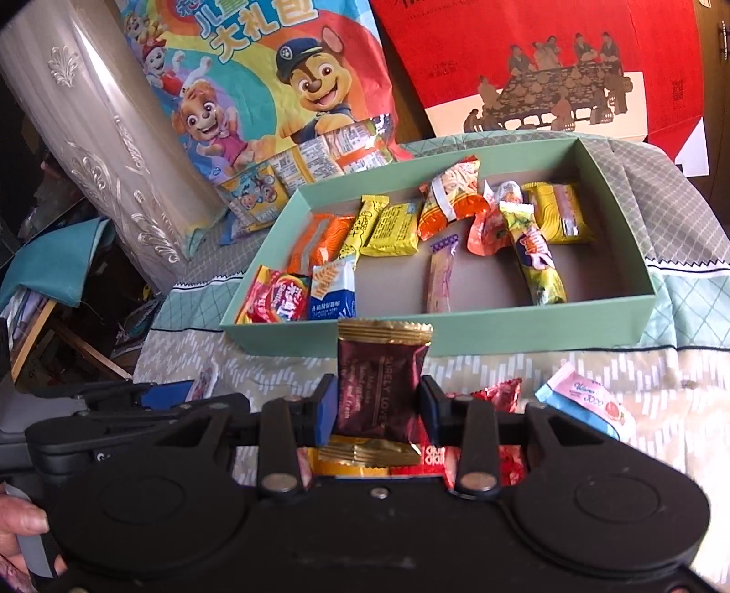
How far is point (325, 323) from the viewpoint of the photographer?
0.879 ft

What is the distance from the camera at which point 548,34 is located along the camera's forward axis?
30.5 cm

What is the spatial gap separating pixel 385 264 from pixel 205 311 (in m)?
0.28

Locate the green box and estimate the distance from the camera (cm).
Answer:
[456, 335], 24.6 cm

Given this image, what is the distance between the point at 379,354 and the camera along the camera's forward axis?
130 millimetres

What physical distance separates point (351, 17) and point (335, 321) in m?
0.39

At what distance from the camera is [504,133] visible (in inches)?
16.93

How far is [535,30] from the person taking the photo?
0.31m

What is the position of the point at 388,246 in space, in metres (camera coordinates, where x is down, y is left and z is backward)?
(-0.058, -0.012, -0.356)

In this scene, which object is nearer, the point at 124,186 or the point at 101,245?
the point at 124,186

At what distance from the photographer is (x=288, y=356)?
33.9 cm

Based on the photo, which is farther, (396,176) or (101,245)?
(101,245)

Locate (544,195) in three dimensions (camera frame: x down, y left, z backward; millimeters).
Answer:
(-111, -176, -315)

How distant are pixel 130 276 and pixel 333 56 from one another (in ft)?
3.64

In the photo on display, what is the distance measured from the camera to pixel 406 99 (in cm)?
45.3

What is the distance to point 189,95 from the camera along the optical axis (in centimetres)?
39.5

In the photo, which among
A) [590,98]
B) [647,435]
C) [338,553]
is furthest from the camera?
[590,98]

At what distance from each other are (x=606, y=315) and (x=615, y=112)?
39.7cm
